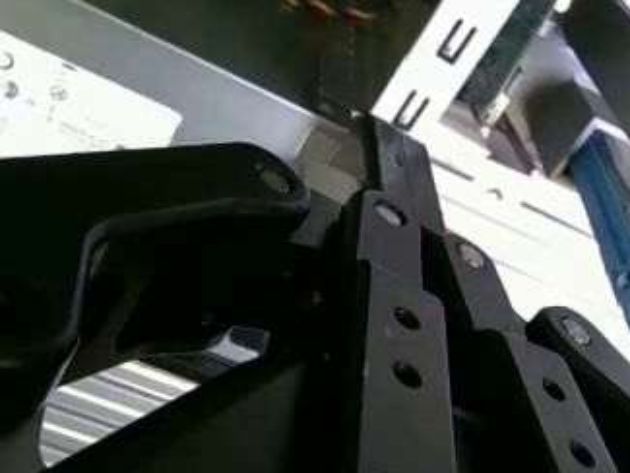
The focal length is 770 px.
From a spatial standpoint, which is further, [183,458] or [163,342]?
[163,342]

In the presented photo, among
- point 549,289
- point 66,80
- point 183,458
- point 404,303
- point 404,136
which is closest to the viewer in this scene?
point 183,458

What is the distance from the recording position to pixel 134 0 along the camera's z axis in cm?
21.7

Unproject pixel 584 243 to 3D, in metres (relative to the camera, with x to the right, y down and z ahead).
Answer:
(0.153, 0.004, 0.429)

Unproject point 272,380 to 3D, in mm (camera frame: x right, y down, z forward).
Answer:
(-4, 15, 84)

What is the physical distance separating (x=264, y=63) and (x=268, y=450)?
167 millimetres

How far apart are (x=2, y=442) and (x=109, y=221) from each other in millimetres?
27

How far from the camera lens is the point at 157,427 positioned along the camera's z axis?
2.86 inches

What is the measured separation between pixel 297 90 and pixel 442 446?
16.1 cm

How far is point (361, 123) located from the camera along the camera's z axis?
0.156m

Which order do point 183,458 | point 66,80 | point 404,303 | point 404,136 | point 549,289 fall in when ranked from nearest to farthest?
point 183,458 → point 404,303 → point 404,136 → point 66,80 → point 549,289

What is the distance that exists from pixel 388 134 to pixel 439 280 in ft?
0.145

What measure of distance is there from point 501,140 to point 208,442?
228mm

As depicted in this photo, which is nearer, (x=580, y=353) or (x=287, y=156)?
(x=580, y=353)

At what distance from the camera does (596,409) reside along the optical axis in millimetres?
105

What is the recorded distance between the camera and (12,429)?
7.3 cm

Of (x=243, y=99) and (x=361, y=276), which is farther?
(x=243, y=99)

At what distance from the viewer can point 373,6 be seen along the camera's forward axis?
0.277 meters

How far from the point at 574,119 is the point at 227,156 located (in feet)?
0.899

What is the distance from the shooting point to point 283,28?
255 millimetres

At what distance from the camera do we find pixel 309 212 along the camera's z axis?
4.52 inches

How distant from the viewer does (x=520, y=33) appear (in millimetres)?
280

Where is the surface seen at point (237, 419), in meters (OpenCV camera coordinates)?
(-0.007, 0.018, 0.077)
